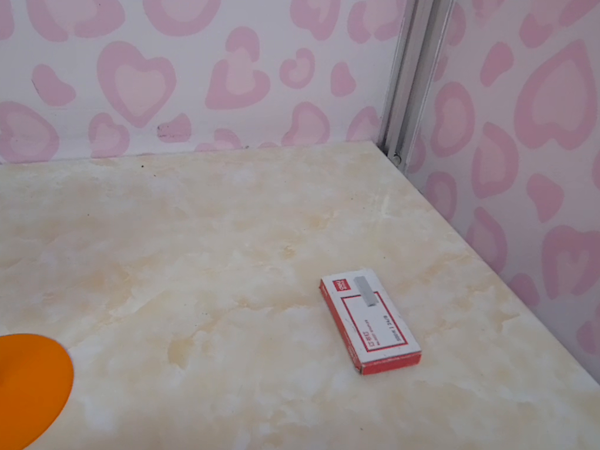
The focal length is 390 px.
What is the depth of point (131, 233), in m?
0.313
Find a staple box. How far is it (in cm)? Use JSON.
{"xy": [369, 323], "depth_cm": 24.6}
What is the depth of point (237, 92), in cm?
42.7
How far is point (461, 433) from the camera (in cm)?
21.1
